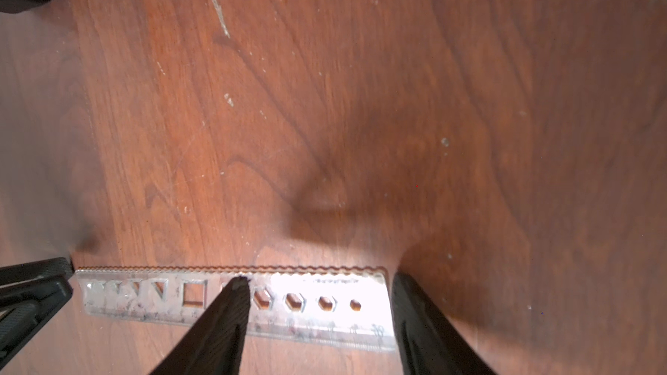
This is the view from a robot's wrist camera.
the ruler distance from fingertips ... 2 cm
